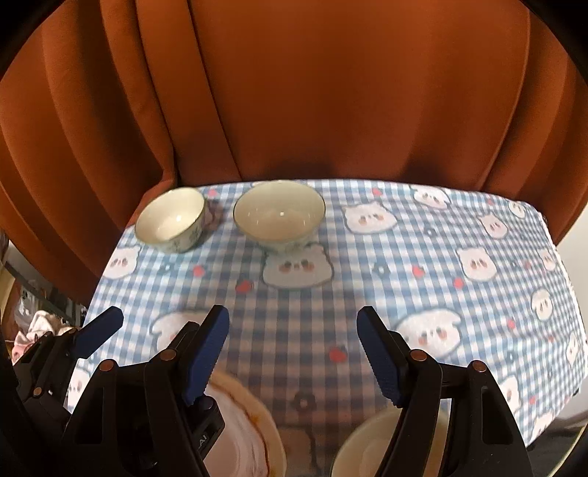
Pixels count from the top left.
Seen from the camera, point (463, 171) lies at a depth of 39.4 cm.
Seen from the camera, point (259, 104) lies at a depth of 31.6 cm.
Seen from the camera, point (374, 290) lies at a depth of 29.9 cm.
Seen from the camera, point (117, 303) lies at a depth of 28.9 cm.
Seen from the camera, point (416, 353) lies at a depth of 7.3 cm.
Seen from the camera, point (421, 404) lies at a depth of 4.8 cm.
